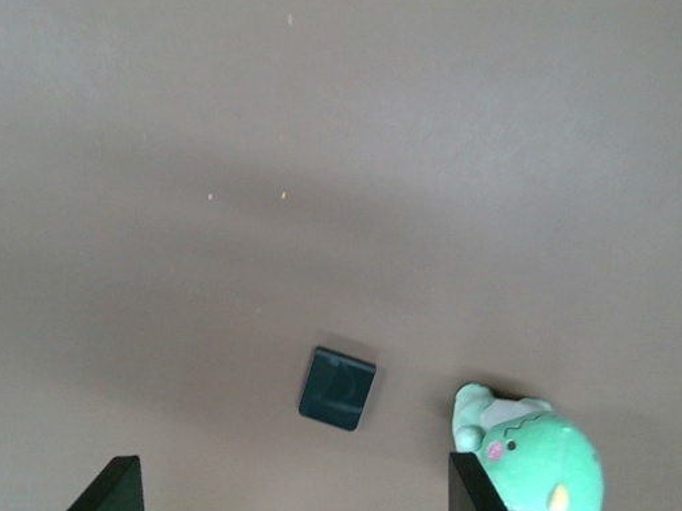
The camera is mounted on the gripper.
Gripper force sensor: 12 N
**Question:** So which is further, point column 105, row 370 or point column 581, row 32? Reply in plain English.
**Answer:** Seen from the camera, of point column 105, row 370 and point column 581, row 32 the further one is point column 105, row 370.

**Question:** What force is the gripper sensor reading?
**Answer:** The gripper force sensor reads 12 N.

**Question:** Please compare point column 410, row 73 and point column 285, row 492 and say which is nearer to the camera. Reply in plain English.
**Answer:** Between point column 285, row 492 and point column 410, row 73, the nearer to the camera turns out to be point column 410, row 73.

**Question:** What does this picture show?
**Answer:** A gripper's dark fingers reach in from the bottom edge over a plain greyish-brown surface, with a small dark rectangular object and a mint green plush toy on it.

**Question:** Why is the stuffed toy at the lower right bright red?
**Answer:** It's mint green, not red.

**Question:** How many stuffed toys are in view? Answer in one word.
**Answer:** One

**Question:** Tell me the distance between the camera and point column 145, row 89. Reply in plain English.
**Answer:** Point column 145, row 89 has a depth from the camera of 56.7 cm.

**Question:** farther from camera: the plush at column 537, row 465 or point column 597, row 299? Reply in plain English.
**Answer:** Seen from the camera, of the plush at column 537, row 465 and point column 597, row 299 the further one is point column 597, row 299.

